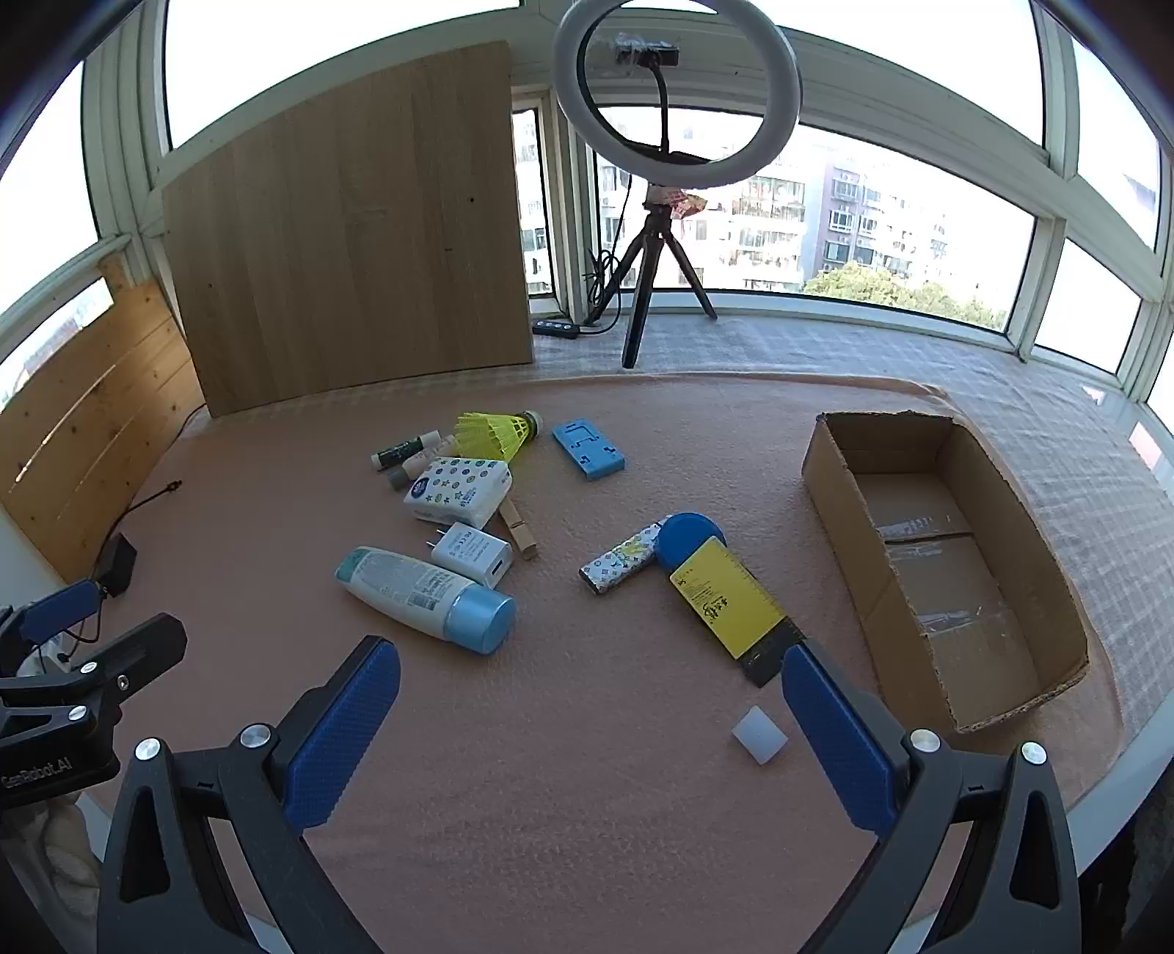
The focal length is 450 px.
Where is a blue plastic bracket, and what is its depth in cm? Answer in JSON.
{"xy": [588, 448], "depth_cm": 39.2}
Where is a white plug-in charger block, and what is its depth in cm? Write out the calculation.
Location: (474, 551)
Opposite edges: (439, 538), (508, 569)
Apparent size = sqrt((508 - 439)**2 + (569 - 538)**2) = 76 px
Physical size ~ 5.4 cm
Distance from the camera = focal length * physical size / apparent size = 450 * 5.4 / 76 = 32.0 cm
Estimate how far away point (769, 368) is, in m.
0.492
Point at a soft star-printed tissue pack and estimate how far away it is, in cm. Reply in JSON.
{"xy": [459, 489], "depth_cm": 32.7}
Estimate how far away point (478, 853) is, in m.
0.188
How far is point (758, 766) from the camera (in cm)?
21.3
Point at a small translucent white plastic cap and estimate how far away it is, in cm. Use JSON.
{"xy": [760, 734], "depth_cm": 21.6}
